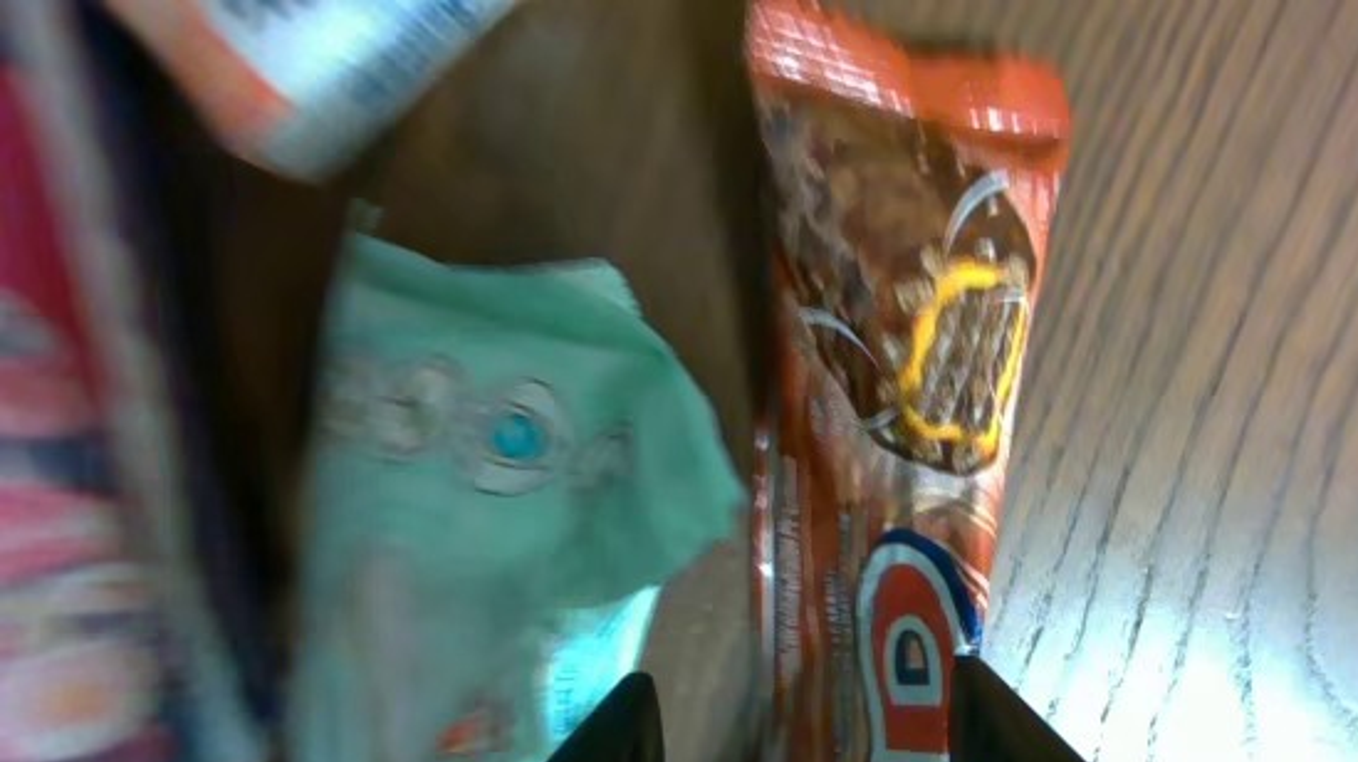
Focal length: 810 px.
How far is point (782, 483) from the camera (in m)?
0.132
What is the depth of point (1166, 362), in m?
0.138
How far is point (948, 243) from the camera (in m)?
0.115
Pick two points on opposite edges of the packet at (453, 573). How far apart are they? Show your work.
True span ~ 4.7 cm
Edge pixels: (305, 560), (655, 592)
Span in pixels = sqrt((655 - 305)**2 + (592 - 560)**2) = 351 px
